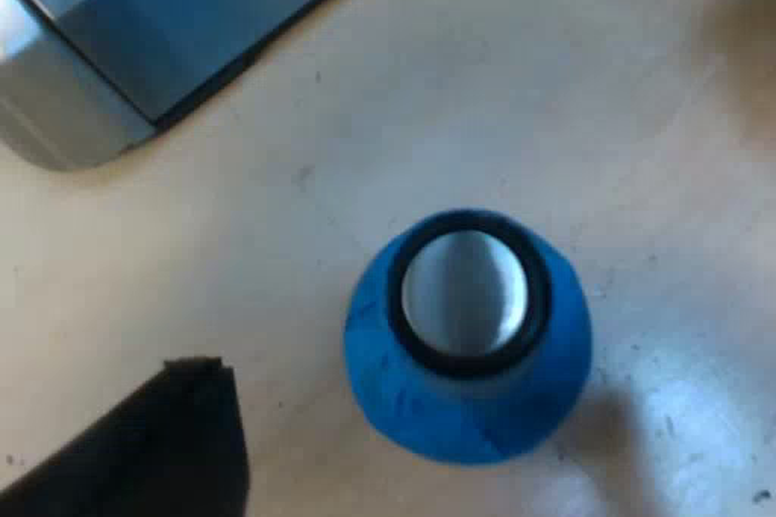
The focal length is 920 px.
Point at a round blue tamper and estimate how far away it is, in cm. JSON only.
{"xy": [470, 334], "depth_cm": 12.8}
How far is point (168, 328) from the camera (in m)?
0.20
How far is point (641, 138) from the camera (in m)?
0.21
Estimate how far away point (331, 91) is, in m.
0.21
